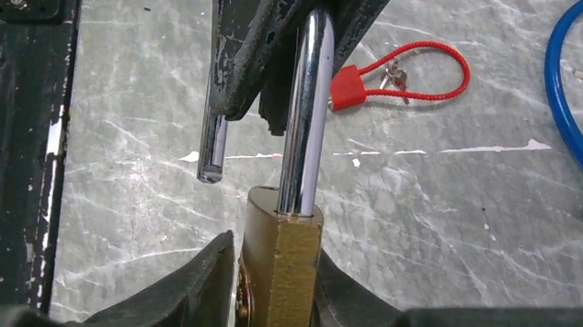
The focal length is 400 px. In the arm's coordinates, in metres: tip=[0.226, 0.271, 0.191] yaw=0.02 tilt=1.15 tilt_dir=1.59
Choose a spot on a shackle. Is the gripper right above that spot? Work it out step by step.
Shackle: pixel (307, 114)
Where the gripper would land: (264, 244)
Offset right in the image ≈ 0.011 m
Offset up in the image ≈ 0.014 m
Image right, in the arm's axes = (cos(yaw), sin(yaw)) = (cos(0.02), sin(0.02)) = (1.000, 0.020)
Image up, in the arm's axes = (-sin(yaw), cos(yaw)) = (-0.020, 1.000)
Move = offset right · image right + offset up · image up = 0.011 · (1.000, 0.020) + 0.014 · (-0.020, 1.000) = (0.011, 0.014) m
Target = tip + move = (0.226, 0.271) + (0.011, 0.014) = (0.237, 0.285) m
Distance to move = √(0.011² + 0.014²) = 0.018 m
Lined up (within 0.02 m)? 0.018 < 0.02, so yes
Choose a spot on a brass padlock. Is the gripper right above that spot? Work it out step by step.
Brass padlock: pixel (279, 298)
Where the gripper would land: (264, 244)
Offset right in the image ≈ 0.006 m
Offset up in the image ≈ -0.021 m
Image right, in the arm's axes = (cos(yaw), sin(yaw)) = (cos(0.02), sin(0.02)) = (1.000, 0.020)
Image up, in the arm's axes = (-sin(yaw), cos(yaw)) = (-0.020, 1.000)
Move = offset right · image right + offset up · image up = 0.006 · (1.000, 0.020) + (-0.021) · (-0.020, 1.000) = (0.006, -0.021) m
Target = tip + move = (0.226, 0.271) + (0.006, -0.021) = (0.232, 0.250) m
Distance to move = √(0.006² + (-0.021)²) = 0.022 m
Lined up (within 0.02 m)? 0.022 ≥ 0.02, so no
